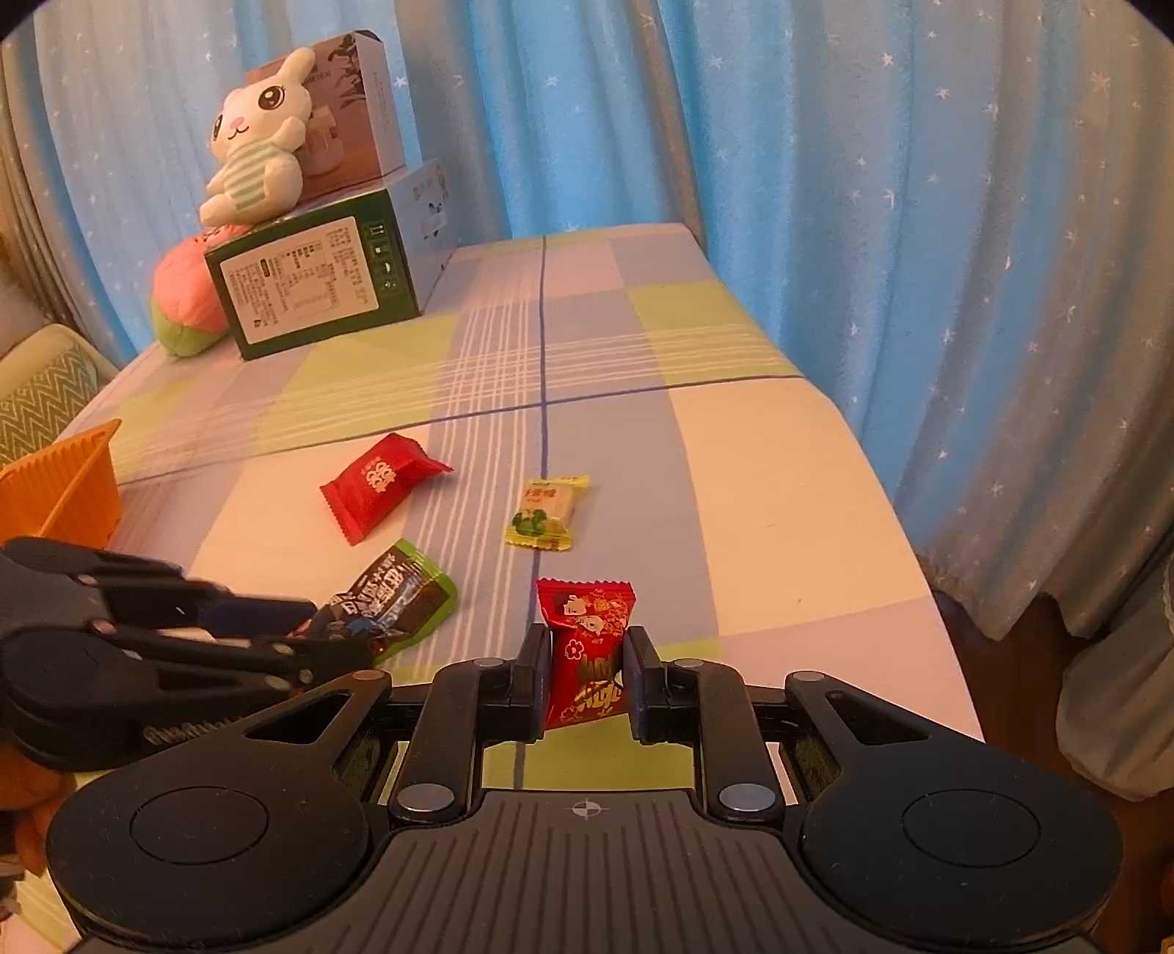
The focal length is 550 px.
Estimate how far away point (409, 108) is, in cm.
54.6
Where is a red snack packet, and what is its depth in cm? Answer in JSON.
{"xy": [382, 481], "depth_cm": 27.1}
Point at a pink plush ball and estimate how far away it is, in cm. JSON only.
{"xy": [188, 301], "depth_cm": 44.8}
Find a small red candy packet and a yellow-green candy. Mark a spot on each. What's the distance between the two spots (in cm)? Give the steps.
Small red candy packet: at (588, 646), depth ≈ 13.9 cm
Yellow-green candy: at (547, 511), depth ≈ 25.5 cm
Gap in the image plane ≈ 3.9 cm
Depth gap = 25.5 − 13.9 = 11.6 cm
Distance = √(gap in the image plane² + depth gap²) = √(3.9² + 11.6²) = 12.2 cm
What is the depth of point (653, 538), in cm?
24.9
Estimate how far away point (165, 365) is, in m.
0.529
